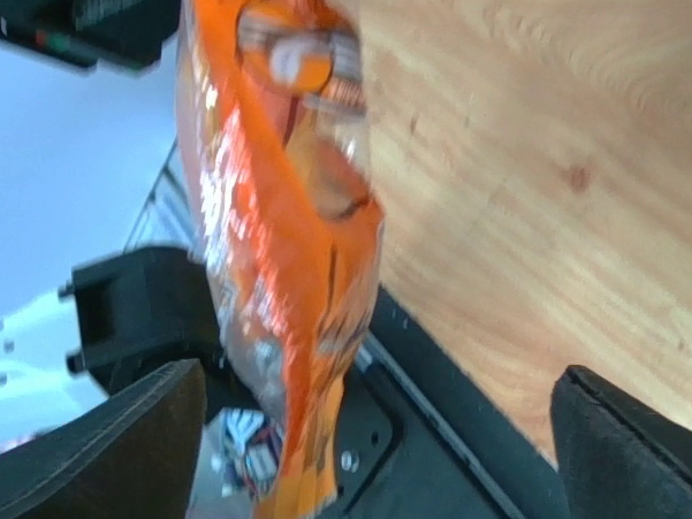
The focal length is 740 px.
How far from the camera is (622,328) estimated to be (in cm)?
32.9

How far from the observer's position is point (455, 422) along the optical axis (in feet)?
1.28

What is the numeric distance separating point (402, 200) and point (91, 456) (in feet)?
1.22

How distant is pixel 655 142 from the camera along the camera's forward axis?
339 mm

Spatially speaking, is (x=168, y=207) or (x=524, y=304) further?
(x=168, y=207)

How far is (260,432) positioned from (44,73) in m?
0.35

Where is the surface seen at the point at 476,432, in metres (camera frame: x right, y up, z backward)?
(0.068, -0.090, -0.379)

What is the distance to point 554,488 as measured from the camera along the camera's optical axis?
0.34 meters

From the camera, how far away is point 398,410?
16.52 inches

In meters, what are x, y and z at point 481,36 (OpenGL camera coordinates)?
(0.080, 0.130, -0.440)

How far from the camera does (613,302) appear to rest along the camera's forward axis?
13.24 inches

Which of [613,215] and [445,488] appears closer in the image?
[613,215]

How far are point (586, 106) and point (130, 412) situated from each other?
1.031ft

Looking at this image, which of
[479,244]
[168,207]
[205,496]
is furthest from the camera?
[168,207]

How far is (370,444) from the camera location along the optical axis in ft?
1.38

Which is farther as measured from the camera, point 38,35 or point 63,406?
point 63,406

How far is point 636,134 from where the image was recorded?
0.35 meters

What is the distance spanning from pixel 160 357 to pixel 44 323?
0.220ft

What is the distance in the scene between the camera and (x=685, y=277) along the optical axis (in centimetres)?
31.3

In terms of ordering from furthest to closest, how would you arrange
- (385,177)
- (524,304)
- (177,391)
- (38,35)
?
(385,177)
(524,304)
(38,35)
(177,391)

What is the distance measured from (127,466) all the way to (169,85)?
0.62 m

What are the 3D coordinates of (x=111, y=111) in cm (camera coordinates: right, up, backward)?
(-20.7, 13.1, -67.4)

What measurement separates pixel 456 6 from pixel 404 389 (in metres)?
0.24
